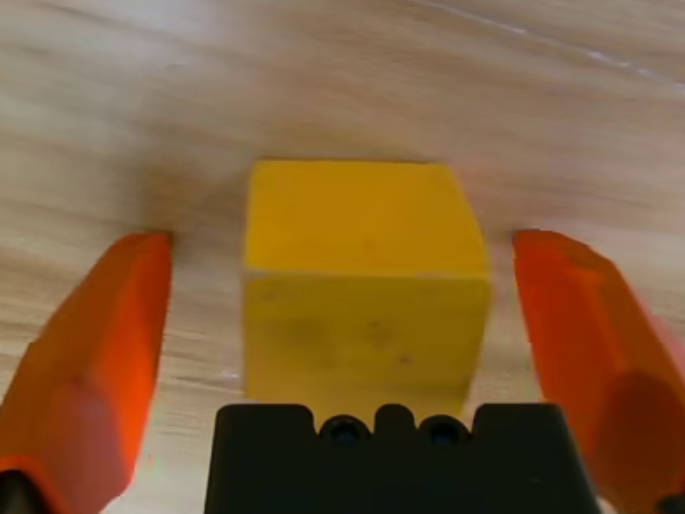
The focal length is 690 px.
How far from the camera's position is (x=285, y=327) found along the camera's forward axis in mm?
117

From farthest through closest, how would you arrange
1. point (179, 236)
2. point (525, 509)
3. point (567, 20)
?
point (179, 236) > point (567, 20) > point (525, 509)

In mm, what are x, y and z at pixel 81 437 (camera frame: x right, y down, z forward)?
(-37, 25, 97)

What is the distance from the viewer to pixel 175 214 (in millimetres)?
144

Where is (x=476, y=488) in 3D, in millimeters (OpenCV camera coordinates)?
(14, 25, 75)

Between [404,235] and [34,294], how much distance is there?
0.090m

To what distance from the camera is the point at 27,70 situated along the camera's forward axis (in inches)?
4.87

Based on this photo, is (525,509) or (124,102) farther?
(124,102)

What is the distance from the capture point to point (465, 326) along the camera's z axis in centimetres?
11.8

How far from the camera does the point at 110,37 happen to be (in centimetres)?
12.1

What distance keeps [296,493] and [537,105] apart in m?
0.092

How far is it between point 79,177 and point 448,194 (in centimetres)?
7.4

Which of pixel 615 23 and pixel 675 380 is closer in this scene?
pixel 675 380

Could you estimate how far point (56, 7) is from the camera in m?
0.117

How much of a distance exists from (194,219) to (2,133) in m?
0.041

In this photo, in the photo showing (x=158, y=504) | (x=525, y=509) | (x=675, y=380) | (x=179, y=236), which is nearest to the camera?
(x=525, y=509)

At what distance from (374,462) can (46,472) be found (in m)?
0.043

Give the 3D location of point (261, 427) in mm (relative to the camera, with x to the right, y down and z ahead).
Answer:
(-10, 20, 81)

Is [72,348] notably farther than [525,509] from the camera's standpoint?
Yes

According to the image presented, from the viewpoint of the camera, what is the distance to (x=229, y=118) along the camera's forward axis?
0.131m

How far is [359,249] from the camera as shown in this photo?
0.380ft

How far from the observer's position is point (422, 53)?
126 millimetres

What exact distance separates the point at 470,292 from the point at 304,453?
4.7 centimetres
